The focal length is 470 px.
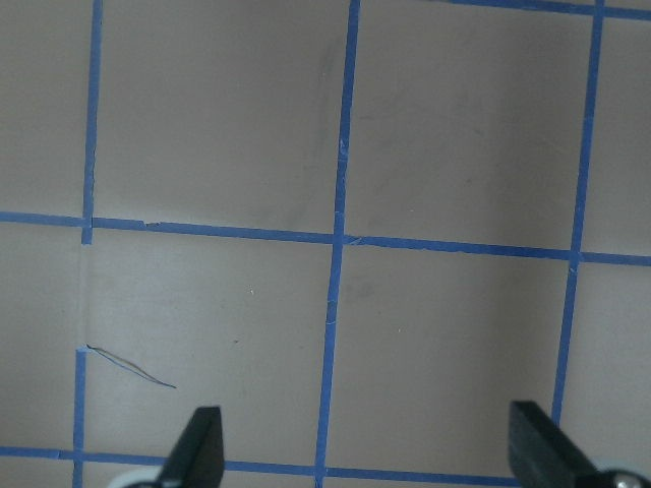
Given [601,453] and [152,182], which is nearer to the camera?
[152,182]

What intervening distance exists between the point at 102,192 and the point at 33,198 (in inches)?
2.68

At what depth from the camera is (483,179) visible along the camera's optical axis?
465 millimetres

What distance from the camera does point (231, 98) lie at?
1.494ft

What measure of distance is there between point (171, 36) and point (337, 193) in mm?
217

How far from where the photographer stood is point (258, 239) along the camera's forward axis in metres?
0.47

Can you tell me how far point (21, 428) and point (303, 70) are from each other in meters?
0.46

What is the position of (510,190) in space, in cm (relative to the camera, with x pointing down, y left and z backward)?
(-5.3, -18.0, -46.7)

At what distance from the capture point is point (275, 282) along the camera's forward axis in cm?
47.0

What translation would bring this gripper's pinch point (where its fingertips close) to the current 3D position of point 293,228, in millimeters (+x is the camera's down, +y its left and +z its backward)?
(-73, 45, -306)

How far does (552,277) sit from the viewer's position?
0.47 m

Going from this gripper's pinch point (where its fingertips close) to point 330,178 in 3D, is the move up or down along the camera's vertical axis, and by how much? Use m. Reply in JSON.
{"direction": "up", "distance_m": 0.122}

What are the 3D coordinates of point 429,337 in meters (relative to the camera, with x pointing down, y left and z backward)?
(0.094, -0.103, -0.478)

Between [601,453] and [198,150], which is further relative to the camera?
[601,453]

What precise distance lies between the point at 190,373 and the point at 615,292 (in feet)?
1.43

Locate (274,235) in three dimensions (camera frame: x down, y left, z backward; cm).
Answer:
(-0.9, 5.3, -46.7)

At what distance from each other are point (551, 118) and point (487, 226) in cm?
12.2

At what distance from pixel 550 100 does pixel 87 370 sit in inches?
20.90

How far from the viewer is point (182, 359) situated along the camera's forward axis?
475 millimetres

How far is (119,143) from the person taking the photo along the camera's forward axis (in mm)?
457

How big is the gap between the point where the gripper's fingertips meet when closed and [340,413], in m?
0.34

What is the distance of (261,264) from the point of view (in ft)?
1.54

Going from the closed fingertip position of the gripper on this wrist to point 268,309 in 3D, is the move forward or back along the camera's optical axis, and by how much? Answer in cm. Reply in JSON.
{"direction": "forward", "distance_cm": 31.2}

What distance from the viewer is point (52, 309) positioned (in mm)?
469
